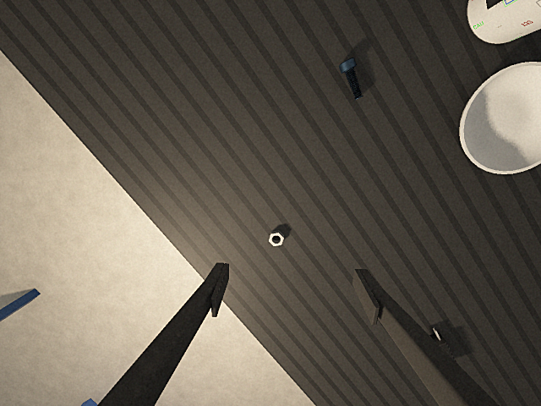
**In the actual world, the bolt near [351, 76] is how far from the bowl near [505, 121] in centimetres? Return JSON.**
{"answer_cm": 16.2}

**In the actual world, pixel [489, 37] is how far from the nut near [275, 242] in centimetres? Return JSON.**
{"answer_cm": 28.6}

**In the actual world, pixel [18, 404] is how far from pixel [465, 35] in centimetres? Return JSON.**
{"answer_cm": 246.6}

